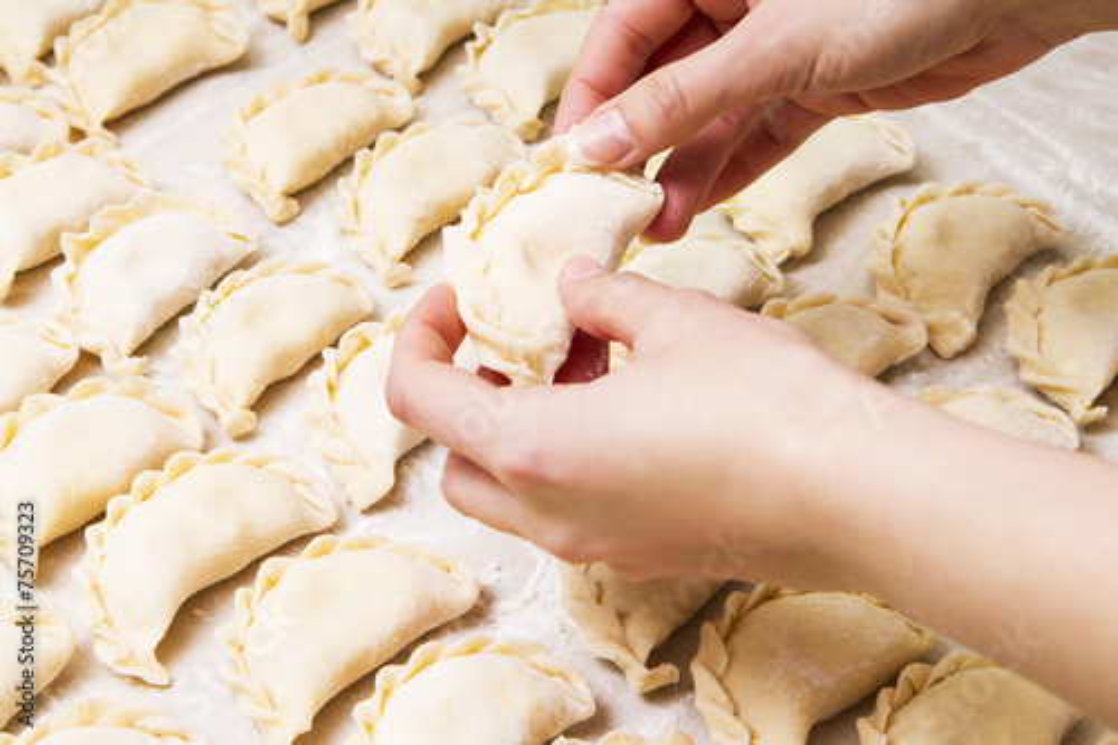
The depth of the half-moon dumpling seen at (x=186, y=544) is 45.3 cm.
